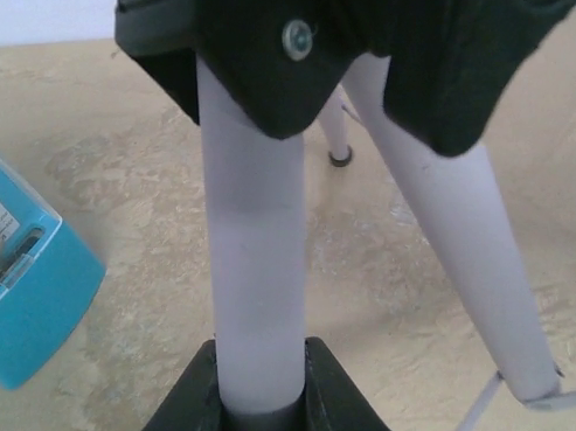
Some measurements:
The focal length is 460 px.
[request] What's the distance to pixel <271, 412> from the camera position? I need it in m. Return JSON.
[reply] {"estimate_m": 0.076}
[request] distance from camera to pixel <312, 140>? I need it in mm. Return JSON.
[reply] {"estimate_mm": 399}
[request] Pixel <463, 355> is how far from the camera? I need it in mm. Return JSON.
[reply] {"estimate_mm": 298}
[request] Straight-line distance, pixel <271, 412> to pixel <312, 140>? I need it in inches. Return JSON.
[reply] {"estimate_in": 13.3}
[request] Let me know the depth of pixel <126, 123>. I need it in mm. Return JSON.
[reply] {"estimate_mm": 391}
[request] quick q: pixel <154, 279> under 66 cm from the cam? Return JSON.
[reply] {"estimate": true}
